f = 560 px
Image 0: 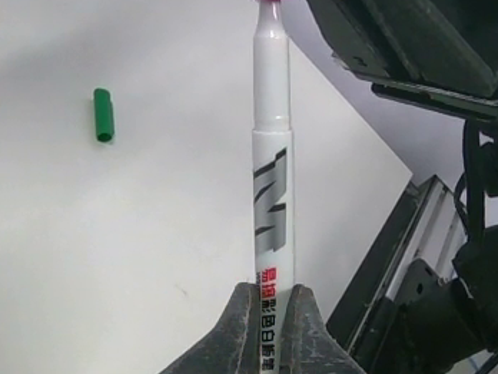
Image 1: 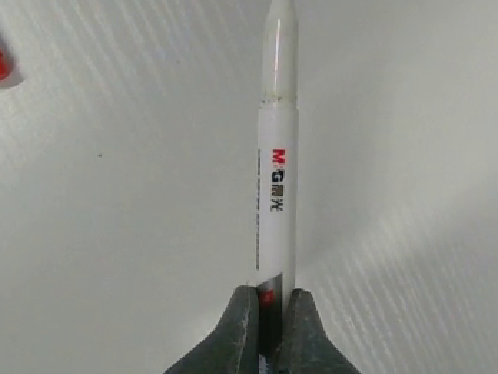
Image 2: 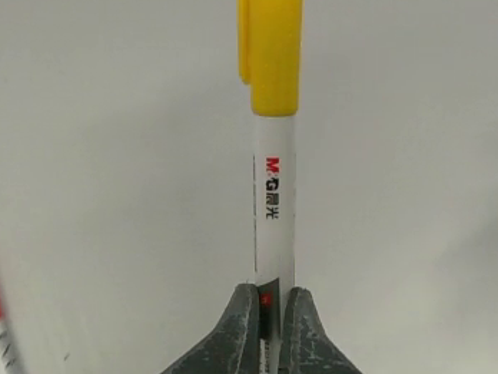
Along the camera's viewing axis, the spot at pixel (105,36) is 39.3 centimetres out.
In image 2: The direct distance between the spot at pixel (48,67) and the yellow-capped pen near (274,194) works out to 28.6 centimetres.
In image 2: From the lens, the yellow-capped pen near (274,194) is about 13.2 centimetres away.
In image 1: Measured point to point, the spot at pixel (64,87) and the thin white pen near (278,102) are 9.1 centimetres apart.
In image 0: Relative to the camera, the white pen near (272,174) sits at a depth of 13.2 centimetres.
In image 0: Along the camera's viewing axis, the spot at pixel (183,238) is 39.2 centimetres out.
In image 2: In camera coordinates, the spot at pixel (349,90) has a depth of 40.9 centimetres.
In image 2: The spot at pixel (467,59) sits 44.6 centimetres from the camera.
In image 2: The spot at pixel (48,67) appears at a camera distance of 37.4 centimetres.
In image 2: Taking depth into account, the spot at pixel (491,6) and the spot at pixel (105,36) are 32.3 centimetres apart.
